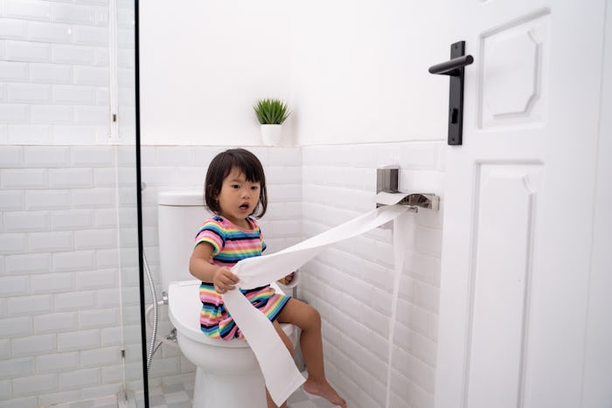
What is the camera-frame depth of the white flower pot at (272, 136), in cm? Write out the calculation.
Opposite edges: (260, 134), (281, 134)
Actual size across the line of sight ≈ 10.3 cm
Size in pixels = 281 - 260 = 21 px
Focal length ≈ 480 px
Distance = focal length × actual size / size in pixels = 480 × 10.3 / 21 = 235.4 cm
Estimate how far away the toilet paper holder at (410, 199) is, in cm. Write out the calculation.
Opposite edges: (375, 194), (439, 197)
Actual size across the line of sight ≈ 21.5 cm
Size in pixels = √((439 - 375)² + (197 - 194)²) = 64 px
Distance = focal length × actual size / size in pixels = 480 × 21.5 / 64 = 161.2 cm
